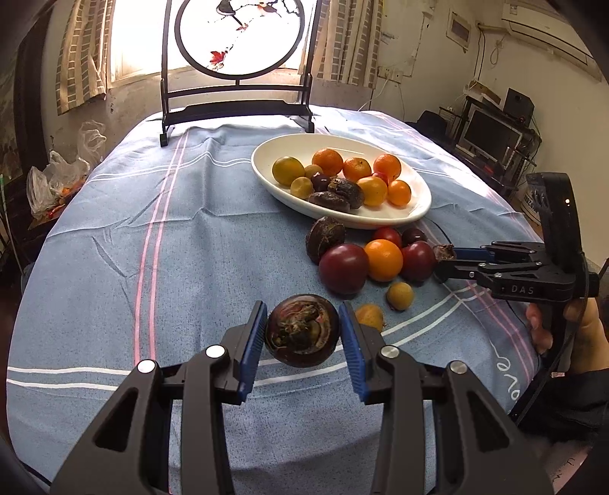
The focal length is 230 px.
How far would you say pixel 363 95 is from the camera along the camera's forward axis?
3.695 feet

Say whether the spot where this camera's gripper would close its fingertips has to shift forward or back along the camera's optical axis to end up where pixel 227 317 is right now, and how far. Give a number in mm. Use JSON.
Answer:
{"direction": "forward", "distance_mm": 34}

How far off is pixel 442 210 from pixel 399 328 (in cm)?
24.2

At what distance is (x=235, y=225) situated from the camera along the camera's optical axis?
236 millimetres

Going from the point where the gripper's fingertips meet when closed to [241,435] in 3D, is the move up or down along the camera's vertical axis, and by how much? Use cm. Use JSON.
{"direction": "down", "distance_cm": 7.5}

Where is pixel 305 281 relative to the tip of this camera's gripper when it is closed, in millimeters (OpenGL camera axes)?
(4, 8, -68)

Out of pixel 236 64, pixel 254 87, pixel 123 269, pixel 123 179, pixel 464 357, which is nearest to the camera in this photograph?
pixel 464 357

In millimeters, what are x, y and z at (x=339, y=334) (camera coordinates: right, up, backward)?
(19, -43, -113)

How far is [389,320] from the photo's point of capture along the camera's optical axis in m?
0.180

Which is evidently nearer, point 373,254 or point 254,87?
point 373,254

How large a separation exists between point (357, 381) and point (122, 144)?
58.0cm

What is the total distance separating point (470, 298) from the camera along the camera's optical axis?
0.659 ft

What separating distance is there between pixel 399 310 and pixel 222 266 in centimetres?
16.0

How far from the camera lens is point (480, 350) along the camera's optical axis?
147mm

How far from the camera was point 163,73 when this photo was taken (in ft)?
1.083

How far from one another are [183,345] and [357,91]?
1439 millimetres

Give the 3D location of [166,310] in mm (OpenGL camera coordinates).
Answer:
(-107, -47, -158)

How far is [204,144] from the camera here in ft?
1.168

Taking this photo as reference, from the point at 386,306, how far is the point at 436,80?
1753mm

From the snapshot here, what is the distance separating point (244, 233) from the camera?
0.231 m

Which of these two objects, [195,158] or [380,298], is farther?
[195,158]

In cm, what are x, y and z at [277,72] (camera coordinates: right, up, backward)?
(-12.6, 92.2, -95.7)

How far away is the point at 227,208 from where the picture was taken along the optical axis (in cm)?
25.5

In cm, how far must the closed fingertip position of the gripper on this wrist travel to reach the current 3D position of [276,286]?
6.4

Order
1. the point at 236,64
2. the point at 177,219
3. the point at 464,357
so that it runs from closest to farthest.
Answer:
the point at 464,357, the point at 177,219, the point at 236,64

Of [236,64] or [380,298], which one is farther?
[236,64]

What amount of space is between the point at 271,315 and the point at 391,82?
5.190 ft
